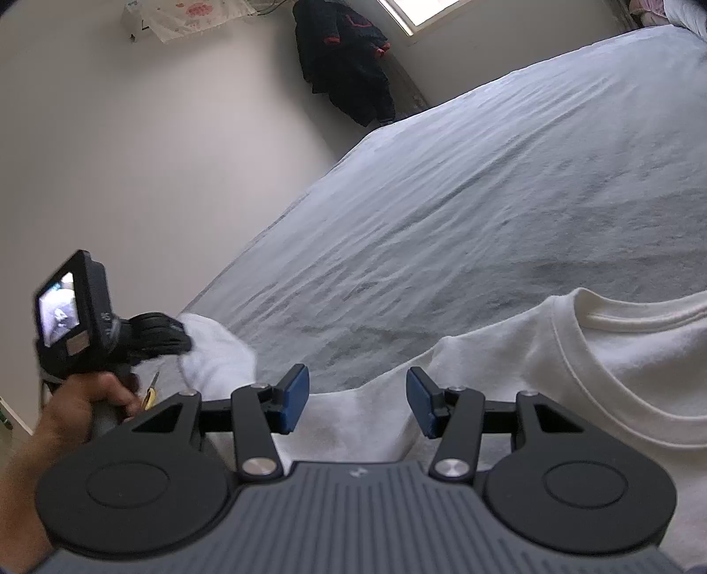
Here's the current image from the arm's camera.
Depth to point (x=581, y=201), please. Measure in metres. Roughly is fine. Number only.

0.20

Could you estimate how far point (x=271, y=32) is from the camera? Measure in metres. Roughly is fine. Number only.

1.74

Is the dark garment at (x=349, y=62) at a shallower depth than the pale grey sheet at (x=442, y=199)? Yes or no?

no

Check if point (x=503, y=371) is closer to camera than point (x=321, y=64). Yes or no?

yes

